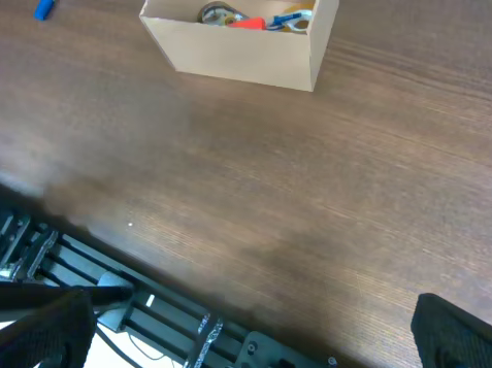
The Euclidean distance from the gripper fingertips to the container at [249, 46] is 12.2 inches.
